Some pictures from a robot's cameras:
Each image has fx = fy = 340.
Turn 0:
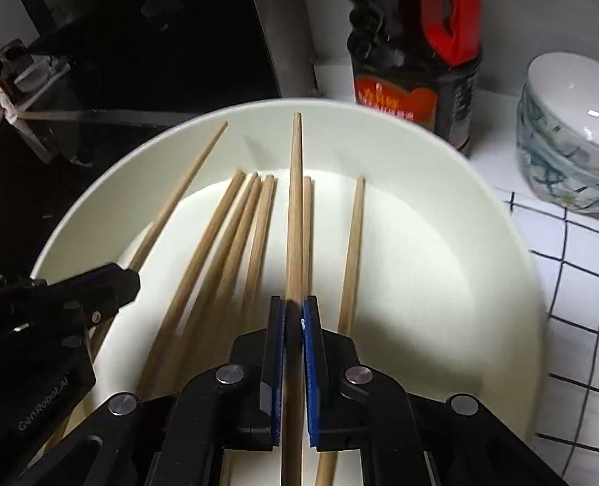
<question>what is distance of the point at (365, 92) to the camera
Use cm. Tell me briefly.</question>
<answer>Approximately 22.1 centimetres.</answer>
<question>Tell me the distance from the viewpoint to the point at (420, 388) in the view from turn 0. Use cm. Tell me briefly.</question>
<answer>About 15.8 centimetres from the camera.</answer>
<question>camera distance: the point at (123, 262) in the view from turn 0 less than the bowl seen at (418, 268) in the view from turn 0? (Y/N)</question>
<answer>N</answer>
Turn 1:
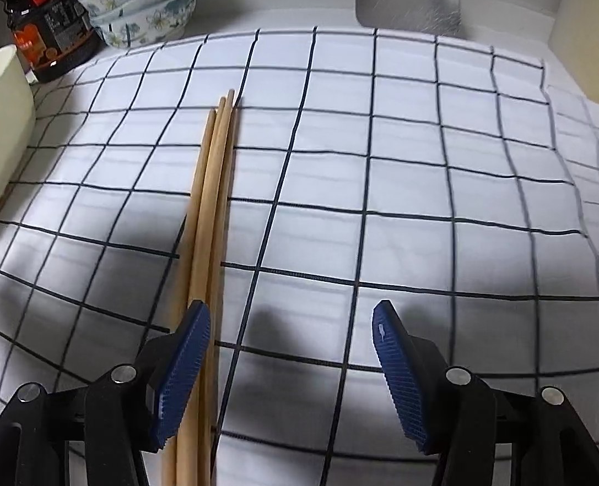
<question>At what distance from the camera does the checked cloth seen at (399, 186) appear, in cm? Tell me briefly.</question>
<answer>I'd estimate 17.8 centimetres.</answer>
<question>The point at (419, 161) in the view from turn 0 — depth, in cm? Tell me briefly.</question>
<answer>18.6 centimetres from the camera.</answer>
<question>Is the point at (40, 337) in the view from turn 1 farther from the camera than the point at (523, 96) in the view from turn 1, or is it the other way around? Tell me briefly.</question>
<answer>The point at (523, 96) in the view from turn 1, it's more distant.</answer>
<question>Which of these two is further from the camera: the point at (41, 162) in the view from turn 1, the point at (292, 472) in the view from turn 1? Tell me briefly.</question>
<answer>The point at (41, 162) in the view from turn 1 is the more distant one.</answer>
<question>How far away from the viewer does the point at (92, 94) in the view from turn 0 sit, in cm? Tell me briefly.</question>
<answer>About 43.1 centimetres.</answer>
